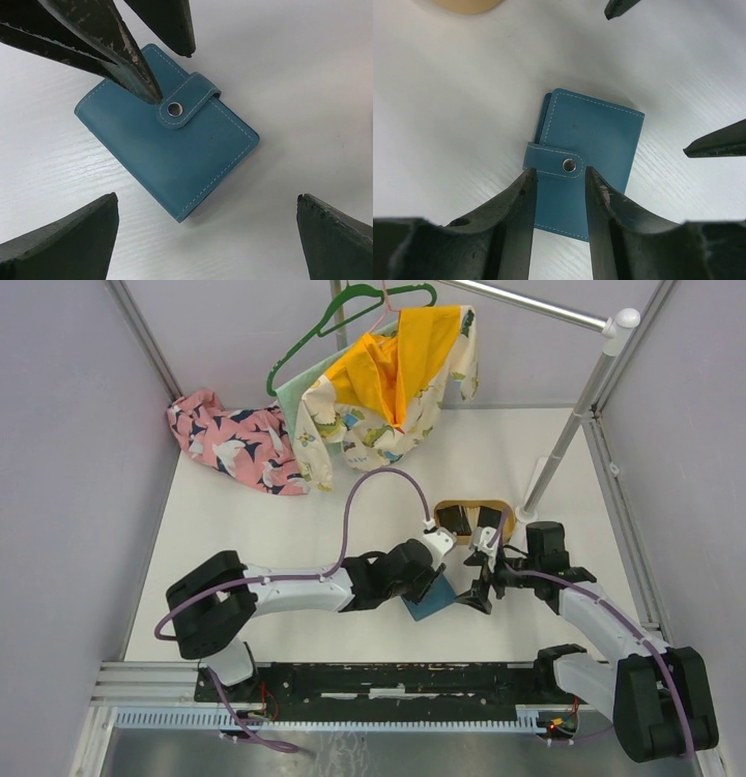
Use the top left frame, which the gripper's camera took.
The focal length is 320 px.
jaw tips to the card holder located at [193, 159] forward along the gripper's pointing direction ... 1.8 inches.
sideways alignment to the card holder located at [193, 159] ... Left by 0.3 inches.
